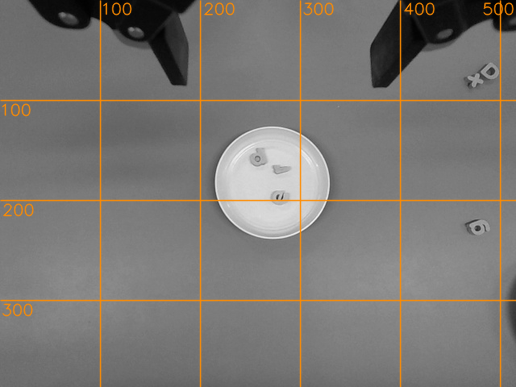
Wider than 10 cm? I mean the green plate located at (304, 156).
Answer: Yes
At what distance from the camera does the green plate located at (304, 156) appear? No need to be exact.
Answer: 57 cm
